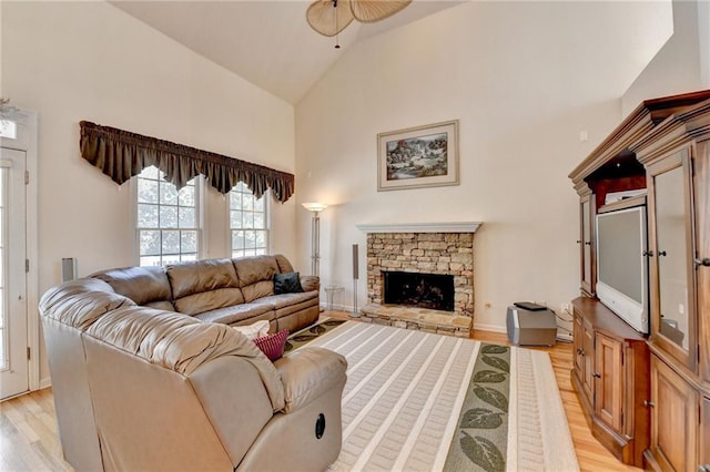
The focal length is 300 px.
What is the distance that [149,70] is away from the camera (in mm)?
3631

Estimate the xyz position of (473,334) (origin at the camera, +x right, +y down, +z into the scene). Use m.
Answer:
(1.59, 1.32, 4.06)

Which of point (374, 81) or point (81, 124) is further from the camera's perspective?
point (374, 81)

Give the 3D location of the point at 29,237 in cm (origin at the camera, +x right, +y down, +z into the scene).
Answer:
(-290, 1, 270)

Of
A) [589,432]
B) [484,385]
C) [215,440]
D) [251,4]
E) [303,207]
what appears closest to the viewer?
[215,440]

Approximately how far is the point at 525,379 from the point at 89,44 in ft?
17.7

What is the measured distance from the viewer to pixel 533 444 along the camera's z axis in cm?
187

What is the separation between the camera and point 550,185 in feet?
12.6

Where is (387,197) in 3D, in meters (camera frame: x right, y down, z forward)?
(0.54, -0.63, 4.96)

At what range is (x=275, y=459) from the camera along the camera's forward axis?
4.02 ft

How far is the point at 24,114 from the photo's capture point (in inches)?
104

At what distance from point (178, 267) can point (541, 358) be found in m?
4.14

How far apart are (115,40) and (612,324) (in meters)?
5.27

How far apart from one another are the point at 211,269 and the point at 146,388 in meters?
2.91

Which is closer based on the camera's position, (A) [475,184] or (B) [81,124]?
(B) [81,124]

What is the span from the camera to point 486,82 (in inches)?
166

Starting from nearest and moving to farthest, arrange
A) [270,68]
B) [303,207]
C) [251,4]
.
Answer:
[251,4] < [270,68] < [303,207]

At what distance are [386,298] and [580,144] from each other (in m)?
3.36

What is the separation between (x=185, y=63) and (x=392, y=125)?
3025 millimetres

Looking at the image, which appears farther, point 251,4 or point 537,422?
point 251,4

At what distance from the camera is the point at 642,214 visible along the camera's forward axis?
68.7 inches

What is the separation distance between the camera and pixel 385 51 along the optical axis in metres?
4.92

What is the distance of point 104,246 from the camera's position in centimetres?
323
